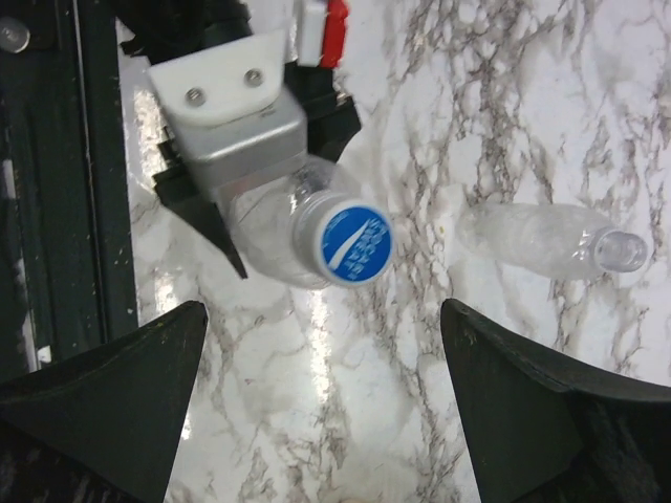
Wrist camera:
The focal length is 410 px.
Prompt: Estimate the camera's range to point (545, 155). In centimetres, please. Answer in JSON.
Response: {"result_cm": 48.3}

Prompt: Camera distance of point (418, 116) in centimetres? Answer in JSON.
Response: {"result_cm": 45.0}

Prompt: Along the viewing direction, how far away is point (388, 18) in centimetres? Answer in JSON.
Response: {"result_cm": 43.1}

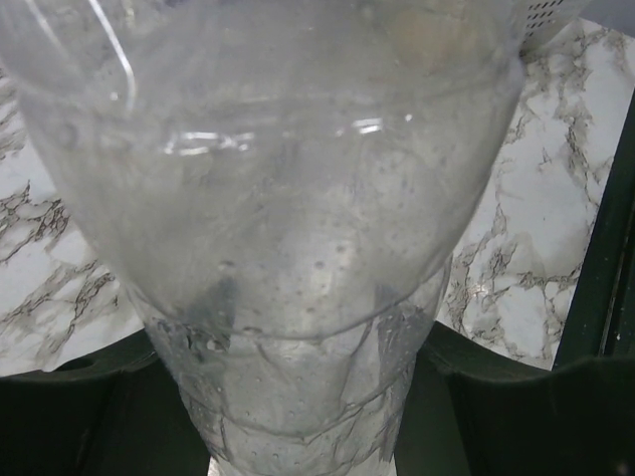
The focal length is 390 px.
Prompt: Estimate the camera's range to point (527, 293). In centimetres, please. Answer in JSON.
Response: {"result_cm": 30.7}

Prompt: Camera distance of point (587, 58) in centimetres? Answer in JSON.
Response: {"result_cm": 47.7}

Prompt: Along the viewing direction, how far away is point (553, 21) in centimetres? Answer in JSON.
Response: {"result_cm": 42.8}

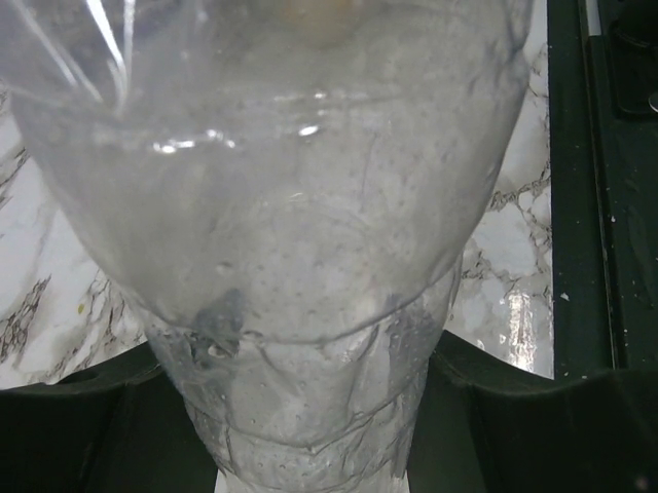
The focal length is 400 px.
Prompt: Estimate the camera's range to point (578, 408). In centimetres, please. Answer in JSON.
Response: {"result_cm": 3.9}

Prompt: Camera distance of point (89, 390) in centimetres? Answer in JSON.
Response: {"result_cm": 6.3}

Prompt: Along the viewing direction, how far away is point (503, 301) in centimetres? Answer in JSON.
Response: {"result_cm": 25.8}

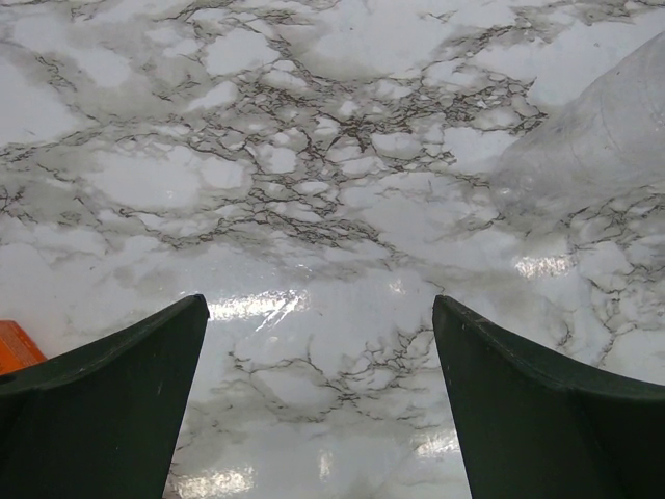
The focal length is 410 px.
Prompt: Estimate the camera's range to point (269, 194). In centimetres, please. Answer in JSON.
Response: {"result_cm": 30.3}

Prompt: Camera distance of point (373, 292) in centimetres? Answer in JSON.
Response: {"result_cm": 29.6}

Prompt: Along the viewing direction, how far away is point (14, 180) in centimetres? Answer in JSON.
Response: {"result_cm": 28.7}

